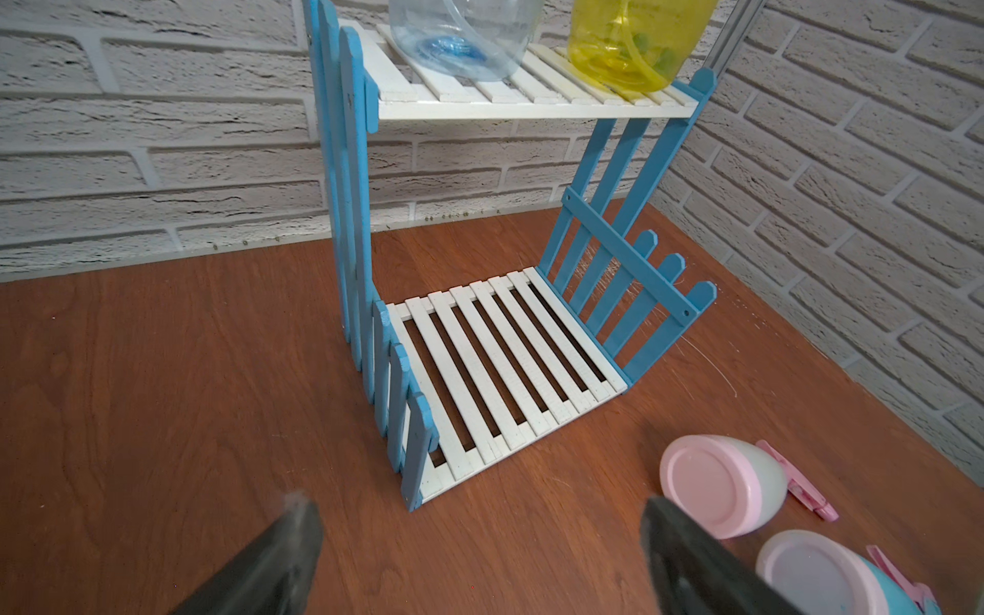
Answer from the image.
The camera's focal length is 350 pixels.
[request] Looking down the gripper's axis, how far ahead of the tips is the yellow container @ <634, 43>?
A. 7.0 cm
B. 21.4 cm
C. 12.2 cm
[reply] B
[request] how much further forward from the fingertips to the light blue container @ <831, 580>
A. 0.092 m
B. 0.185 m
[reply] A
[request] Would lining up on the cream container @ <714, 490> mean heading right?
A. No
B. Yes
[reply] B
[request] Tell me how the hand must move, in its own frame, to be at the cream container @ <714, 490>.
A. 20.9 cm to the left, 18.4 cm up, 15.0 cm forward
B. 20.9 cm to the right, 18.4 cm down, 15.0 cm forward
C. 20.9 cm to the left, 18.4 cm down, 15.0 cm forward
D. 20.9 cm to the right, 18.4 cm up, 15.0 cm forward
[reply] B
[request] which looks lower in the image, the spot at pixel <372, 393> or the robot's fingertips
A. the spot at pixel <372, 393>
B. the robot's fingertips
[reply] B
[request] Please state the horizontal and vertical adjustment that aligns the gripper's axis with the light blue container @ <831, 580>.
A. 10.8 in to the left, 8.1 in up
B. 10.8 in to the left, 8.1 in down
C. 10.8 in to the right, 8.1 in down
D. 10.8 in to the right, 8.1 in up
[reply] C
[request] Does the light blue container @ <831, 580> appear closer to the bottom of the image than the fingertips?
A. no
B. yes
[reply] B
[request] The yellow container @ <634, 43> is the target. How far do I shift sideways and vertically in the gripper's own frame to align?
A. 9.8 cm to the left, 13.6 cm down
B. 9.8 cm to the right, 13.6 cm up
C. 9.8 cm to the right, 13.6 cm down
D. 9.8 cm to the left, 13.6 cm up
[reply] B
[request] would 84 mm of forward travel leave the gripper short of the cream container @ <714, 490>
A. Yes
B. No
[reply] A
